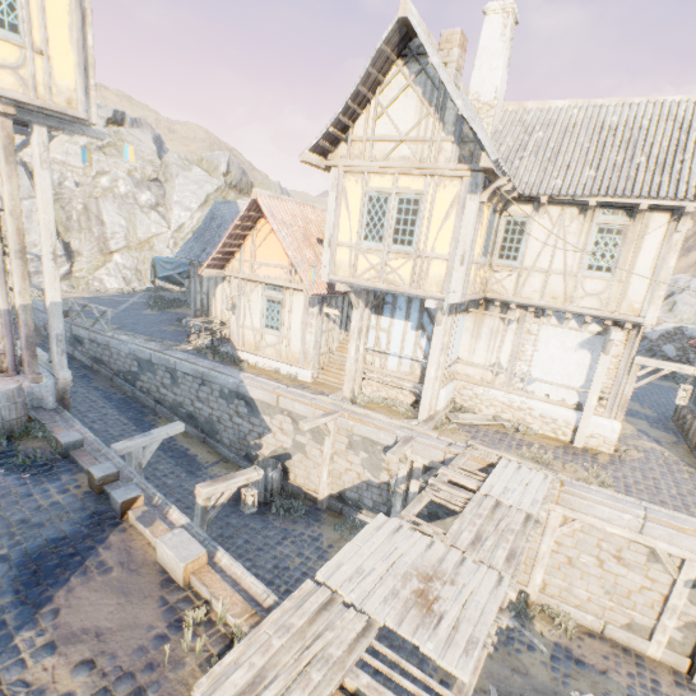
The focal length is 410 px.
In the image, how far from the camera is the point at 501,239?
1236 centimetres

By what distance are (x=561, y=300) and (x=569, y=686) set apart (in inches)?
371

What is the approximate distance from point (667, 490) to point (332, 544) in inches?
358

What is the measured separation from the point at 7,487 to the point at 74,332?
13265 millimetres

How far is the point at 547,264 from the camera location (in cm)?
1183

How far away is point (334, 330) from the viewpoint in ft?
52.3

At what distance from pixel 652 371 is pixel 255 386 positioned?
2402 centimetres

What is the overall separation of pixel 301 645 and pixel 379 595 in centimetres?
134

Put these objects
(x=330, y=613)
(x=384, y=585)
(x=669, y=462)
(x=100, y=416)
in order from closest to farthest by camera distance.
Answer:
(x=330, y=613), (x=384, y=585), (x=669, y=462), (x=100, y=416)

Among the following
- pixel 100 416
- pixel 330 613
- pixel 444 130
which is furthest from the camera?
pixel 100 416

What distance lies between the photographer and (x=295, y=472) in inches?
542

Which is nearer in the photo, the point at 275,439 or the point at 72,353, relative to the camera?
the point at 275,439

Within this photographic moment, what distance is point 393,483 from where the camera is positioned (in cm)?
1096

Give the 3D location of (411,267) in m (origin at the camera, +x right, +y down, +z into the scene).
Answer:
(1.66, -2.08, 10.68)

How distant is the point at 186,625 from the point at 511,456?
8.42 meters

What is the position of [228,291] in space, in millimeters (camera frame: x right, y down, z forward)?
(-5665, -2659, 19872)

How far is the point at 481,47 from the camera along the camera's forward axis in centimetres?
1290

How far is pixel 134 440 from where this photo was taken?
31.1 ft

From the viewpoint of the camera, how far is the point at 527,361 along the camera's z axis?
1302 cm

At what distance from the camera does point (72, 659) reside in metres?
4.69

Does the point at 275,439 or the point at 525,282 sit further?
the point at 275,439

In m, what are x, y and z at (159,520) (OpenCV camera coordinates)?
(-3.19, 2.95, 6.90)

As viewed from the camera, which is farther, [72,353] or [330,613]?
[72,353]
